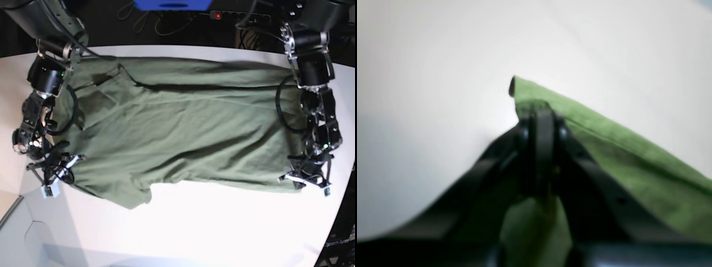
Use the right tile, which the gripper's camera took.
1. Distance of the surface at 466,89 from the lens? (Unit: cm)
22.3 cm
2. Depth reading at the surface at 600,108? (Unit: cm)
23.9 cm
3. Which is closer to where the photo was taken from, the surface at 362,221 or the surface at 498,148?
the surface at 498,148
